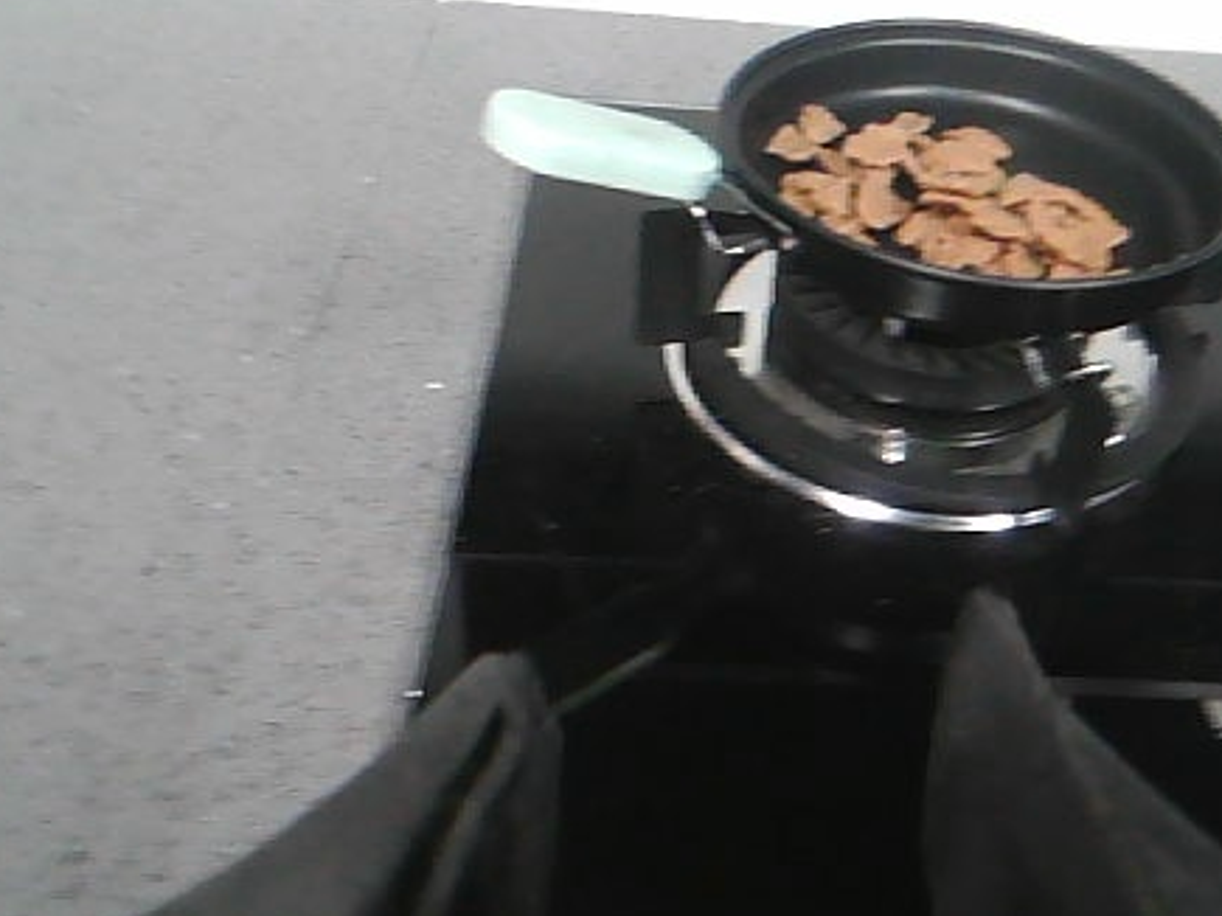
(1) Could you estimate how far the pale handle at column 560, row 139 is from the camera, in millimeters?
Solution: 342 mm or so.
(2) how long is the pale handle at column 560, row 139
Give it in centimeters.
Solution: Approximately 6.2 cm.
